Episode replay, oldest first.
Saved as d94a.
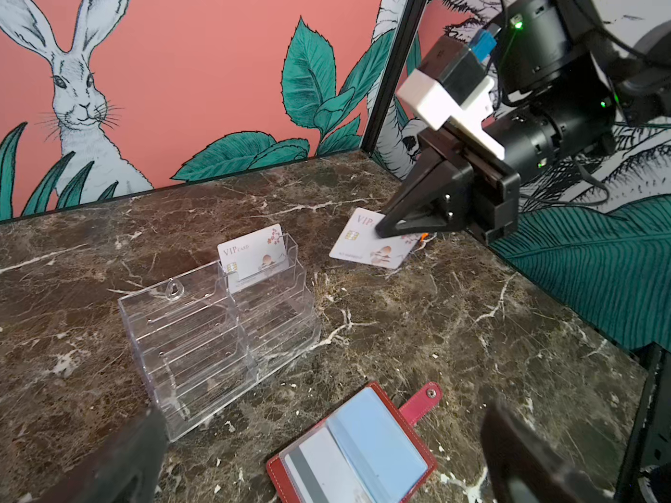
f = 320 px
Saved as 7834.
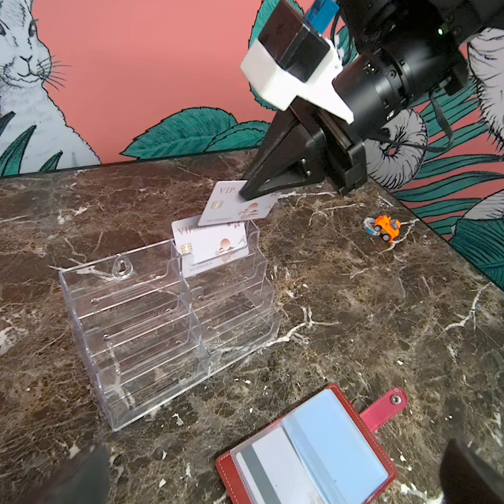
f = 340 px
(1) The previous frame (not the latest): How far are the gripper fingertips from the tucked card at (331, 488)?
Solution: About 27.8cm
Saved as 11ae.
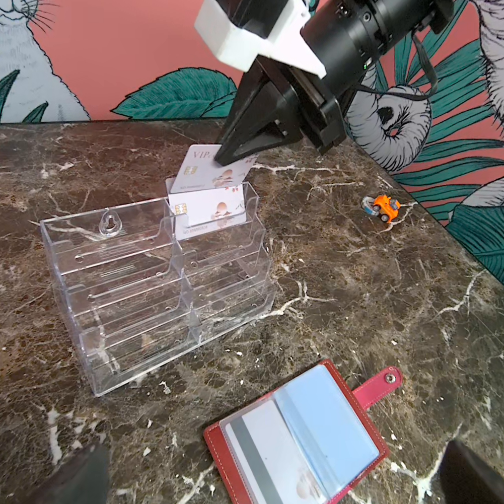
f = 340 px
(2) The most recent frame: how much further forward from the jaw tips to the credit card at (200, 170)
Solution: About 24.7cm
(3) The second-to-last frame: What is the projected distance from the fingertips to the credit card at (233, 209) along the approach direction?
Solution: About 25.0cm
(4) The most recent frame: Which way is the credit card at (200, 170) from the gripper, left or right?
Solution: Left
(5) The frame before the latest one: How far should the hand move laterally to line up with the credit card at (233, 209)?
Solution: Left 3.7cm
